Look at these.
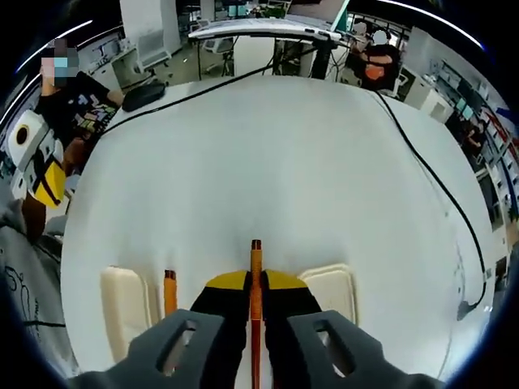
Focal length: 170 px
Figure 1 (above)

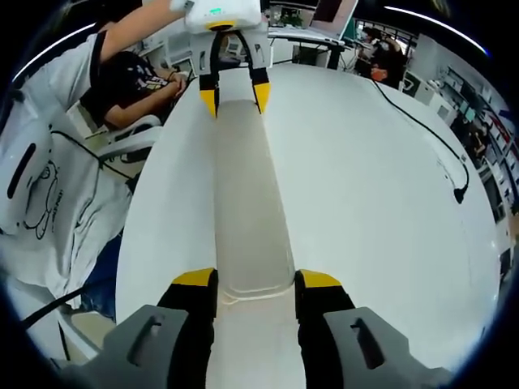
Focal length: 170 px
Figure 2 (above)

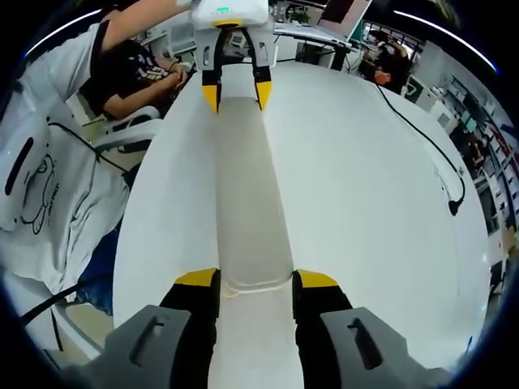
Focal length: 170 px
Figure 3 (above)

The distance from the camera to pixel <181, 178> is 18.6 cm.
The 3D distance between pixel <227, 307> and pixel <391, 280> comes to 18.3 cm.
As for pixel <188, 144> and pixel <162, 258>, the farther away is pixel <188, 144>.
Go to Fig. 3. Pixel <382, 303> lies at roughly 12.2 cm from the camera.
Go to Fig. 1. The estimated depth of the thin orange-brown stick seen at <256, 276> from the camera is 11.4 cm.
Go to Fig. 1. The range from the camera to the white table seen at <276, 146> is 18.3 cm.
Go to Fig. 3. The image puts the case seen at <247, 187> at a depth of 13.8 cm.
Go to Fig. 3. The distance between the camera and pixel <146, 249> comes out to 14.3 cm.
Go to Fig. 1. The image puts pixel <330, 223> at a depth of 14.1 cm.
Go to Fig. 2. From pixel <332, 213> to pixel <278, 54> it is 196.3 cm.
